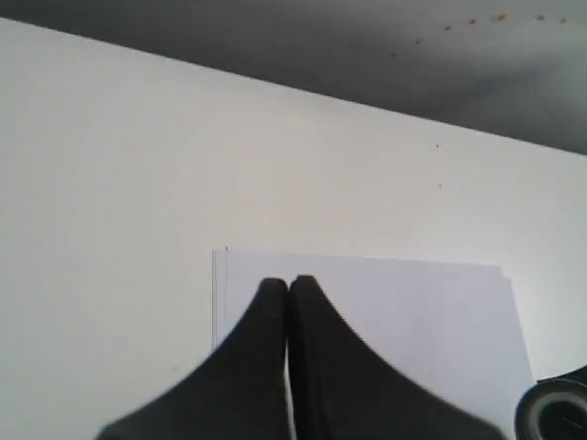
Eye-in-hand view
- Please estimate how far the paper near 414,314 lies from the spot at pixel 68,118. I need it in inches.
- They're about 13.9 in apart.
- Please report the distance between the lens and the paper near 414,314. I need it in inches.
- 18.4 in.
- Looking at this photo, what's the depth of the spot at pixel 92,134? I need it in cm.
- Its depth is about 40.9 cm.
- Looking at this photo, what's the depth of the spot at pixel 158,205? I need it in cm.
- Depth: 40.8 cm.
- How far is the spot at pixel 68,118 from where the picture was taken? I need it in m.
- 0.406 m from the camera.
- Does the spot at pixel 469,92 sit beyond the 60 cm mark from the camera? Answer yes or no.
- yes
